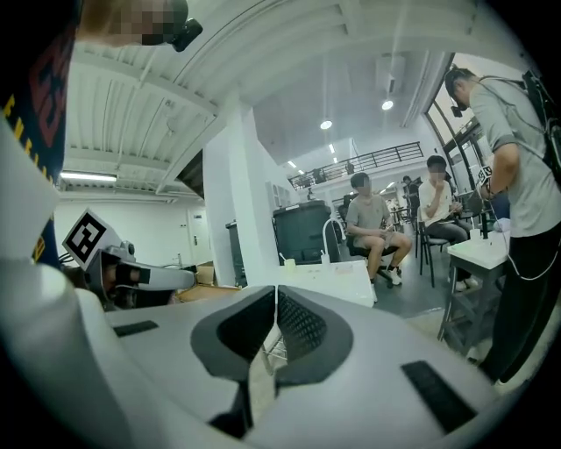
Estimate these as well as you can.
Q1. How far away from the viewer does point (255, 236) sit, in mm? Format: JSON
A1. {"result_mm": 985}

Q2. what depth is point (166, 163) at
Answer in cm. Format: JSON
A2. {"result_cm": 202.2}

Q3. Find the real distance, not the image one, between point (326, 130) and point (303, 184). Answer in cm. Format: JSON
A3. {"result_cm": 262.6}

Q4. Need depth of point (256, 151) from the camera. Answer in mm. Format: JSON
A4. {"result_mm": 1177}

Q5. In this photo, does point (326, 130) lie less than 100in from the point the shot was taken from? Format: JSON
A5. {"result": false}

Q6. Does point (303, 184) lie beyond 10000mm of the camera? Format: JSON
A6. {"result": false}

